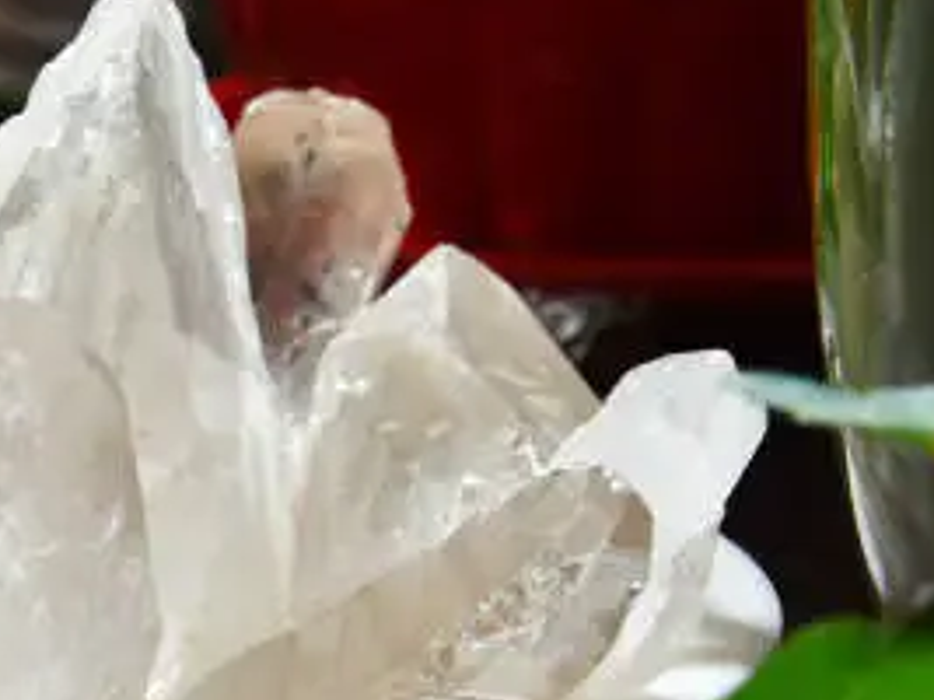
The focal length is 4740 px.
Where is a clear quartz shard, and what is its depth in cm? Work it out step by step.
Location: (145, 299)
Edge pixels: (75, 40), (236, 649)
Size in pixels = sqrt((236 - 75)^2 + (649 - 40)^2) = 630 px
Actual size: about 5.1 cm
Distance from the camera = focal length * actual size / size in pixels = 4740 * 5.1 / 630 = 38.4 cm
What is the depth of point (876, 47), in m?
0.39
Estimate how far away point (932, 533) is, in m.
0.39
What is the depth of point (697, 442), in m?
0.38
